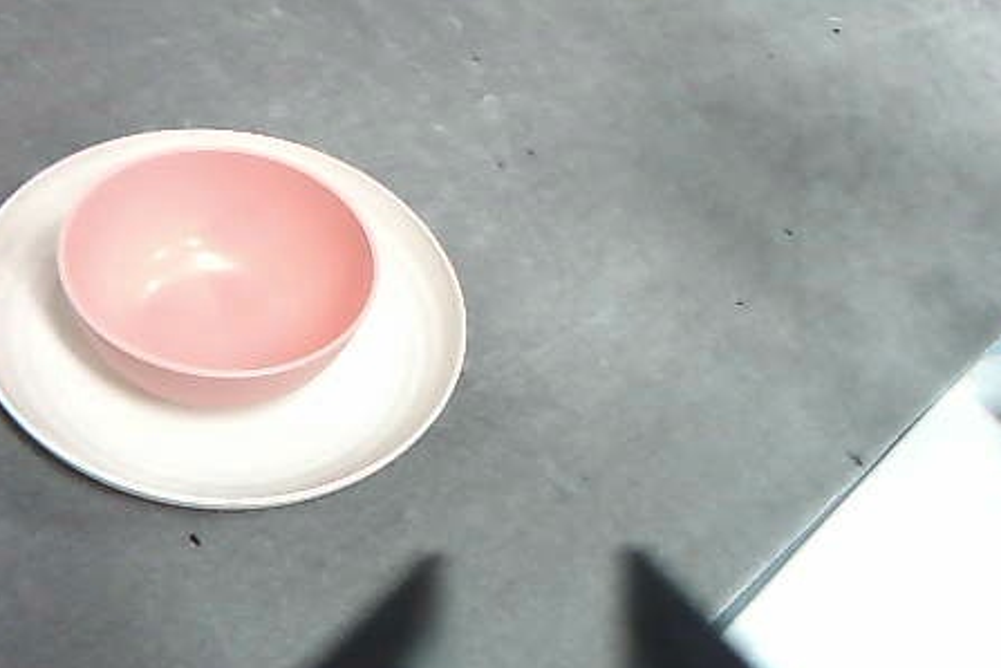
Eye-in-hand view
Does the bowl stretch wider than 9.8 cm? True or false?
True
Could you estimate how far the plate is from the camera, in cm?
Approx. 42.2 cm
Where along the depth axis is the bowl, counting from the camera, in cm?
Approx. 46.7 cm
